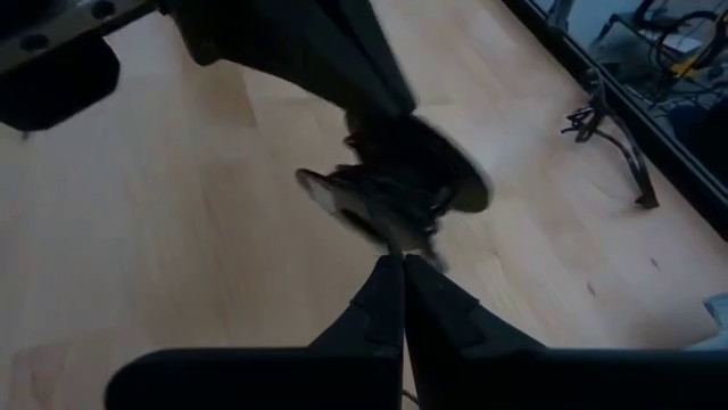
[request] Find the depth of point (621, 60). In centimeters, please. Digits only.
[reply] 203.1
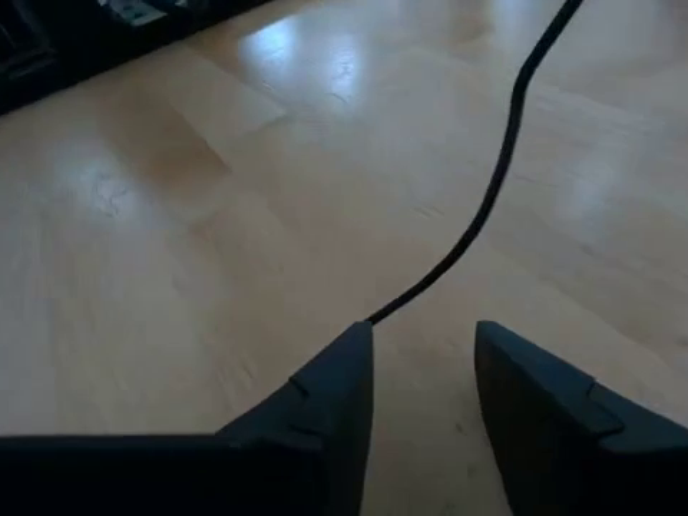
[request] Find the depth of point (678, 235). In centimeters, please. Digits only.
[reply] 12.0
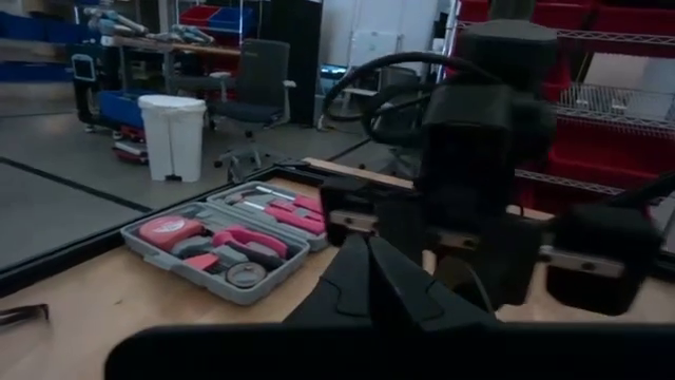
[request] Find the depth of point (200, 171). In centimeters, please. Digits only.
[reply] 279.2
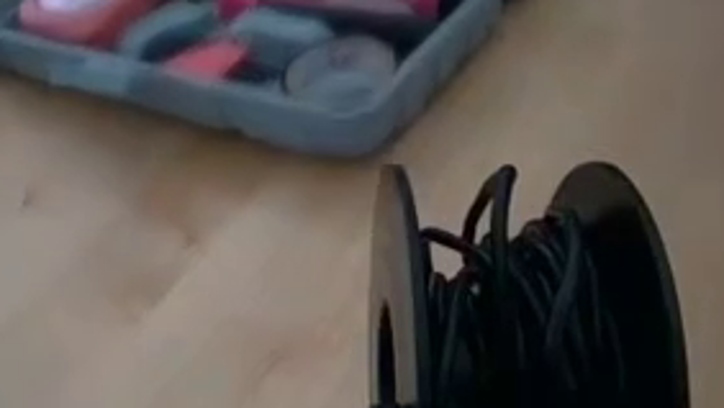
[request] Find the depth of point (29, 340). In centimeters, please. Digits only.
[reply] 24.2
